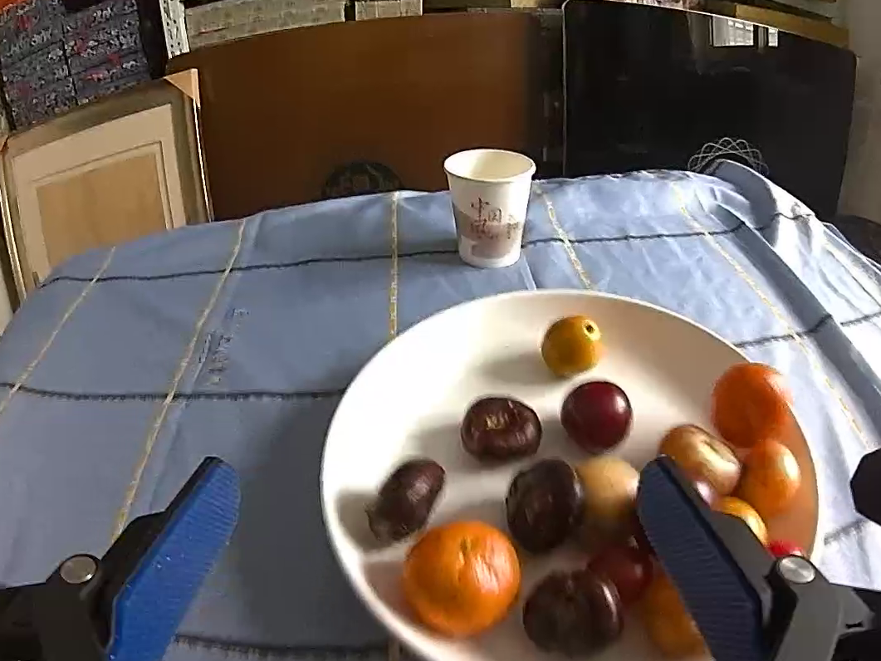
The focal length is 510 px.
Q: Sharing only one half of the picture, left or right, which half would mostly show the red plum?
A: right
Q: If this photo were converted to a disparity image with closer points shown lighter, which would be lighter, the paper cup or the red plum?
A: the red plum
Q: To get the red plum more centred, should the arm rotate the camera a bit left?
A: no
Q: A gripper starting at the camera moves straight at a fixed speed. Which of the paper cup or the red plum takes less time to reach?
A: the red plum
